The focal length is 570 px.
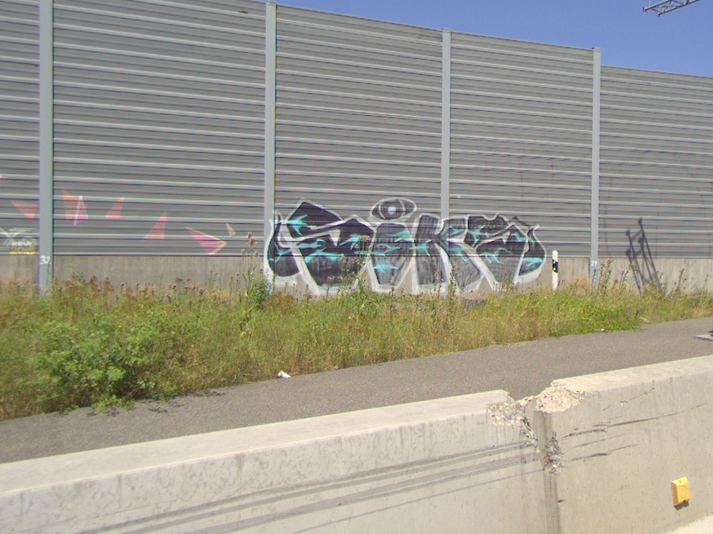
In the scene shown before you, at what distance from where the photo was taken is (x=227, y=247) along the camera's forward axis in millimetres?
11559

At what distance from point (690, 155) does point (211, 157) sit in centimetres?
1213

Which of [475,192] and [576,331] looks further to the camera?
[475,192]

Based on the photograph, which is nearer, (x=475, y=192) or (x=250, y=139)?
(x=250, y=139)

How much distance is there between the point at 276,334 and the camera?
7.18 metres

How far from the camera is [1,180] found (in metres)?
10.3

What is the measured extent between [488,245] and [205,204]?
6.41m

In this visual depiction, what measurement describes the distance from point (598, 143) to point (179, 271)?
10276 mm

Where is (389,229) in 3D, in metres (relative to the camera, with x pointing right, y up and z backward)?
(0.74, 0.80, -12.64)

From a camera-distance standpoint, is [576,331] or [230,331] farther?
[576,331]

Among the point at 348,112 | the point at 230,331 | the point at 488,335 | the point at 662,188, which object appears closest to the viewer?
the point at 230,331

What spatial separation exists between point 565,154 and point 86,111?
10554 millimetres

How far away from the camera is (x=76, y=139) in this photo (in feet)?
34.7

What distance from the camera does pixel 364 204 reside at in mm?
12386

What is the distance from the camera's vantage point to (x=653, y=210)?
14.3 m

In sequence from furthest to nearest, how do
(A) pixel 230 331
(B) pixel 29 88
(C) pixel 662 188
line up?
(C) pixel 662 188
(B) pixel 29 88
(A) pixel 230 331

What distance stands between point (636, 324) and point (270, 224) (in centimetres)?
717

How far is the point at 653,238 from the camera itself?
14.4 meters

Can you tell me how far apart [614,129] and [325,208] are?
25.1 feet

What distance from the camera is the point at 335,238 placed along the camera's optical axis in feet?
40.1

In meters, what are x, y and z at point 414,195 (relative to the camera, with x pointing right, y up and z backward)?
(1.31, 1.54, -12.71)

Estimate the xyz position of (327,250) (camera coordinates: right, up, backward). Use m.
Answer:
(-0.61, 0.34, -12.19)

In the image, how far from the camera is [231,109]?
1142 centimetres
